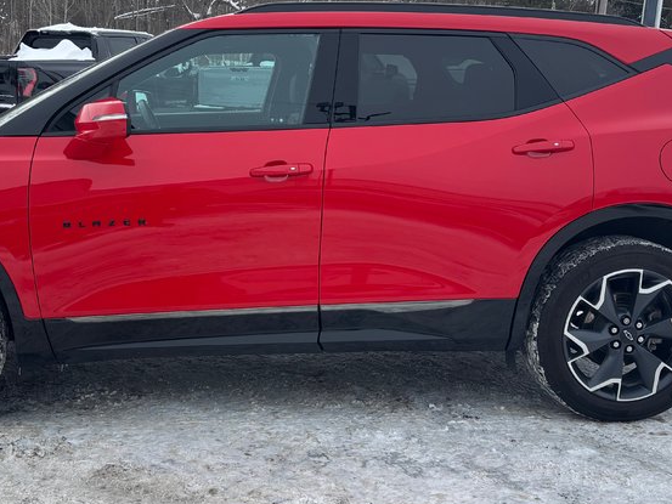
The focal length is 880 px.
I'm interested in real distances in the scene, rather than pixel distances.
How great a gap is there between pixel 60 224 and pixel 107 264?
24 centimetres

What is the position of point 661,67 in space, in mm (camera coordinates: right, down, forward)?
(1425, -815, 4040)

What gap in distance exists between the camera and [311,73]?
12.2ft

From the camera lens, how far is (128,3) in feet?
187

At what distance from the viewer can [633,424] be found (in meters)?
4.03

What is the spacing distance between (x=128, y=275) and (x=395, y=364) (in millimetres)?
1698

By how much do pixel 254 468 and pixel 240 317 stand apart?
63cm

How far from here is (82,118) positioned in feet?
10.9

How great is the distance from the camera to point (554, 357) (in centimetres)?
390

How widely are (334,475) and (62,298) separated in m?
1.28

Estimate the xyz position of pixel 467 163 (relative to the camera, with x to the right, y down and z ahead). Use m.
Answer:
(0.54, -0.37, 3.70)

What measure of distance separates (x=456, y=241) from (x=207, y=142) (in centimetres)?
111

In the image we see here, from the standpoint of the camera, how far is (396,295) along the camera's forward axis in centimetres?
372

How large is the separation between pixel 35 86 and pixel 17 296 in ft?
28.6

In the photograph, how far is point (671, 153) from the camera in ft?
12.8

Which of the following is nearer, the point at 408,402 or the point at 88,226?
the point at 88,226

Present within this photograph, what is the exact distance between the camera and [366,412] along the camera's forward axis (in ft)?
12.9

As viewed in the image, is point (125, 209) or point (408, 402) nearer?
point (125, 209)

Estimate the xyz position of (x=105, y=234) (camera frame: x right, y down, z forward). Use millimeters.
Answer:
(-915, -67, 3421)

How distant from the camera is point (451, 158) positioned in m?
3.69
